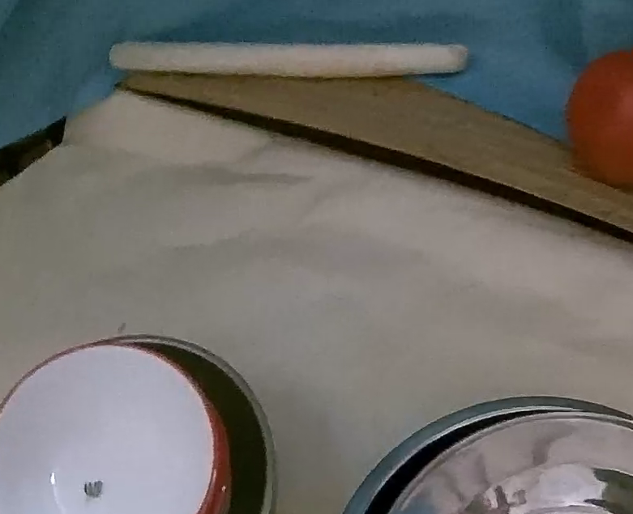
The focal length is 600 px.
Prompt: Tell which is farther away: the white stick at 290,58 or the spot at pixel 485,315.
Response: The white stick at 290,58 is deeper.

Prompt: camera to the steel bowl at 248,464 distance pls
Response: Its depth is about 19.5 centimetres.

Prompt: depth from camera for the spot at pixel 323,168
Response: 37.3 centimetres or so.

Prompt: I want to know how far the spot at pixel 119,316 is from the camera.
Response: Depth: 30.6 centimetres.

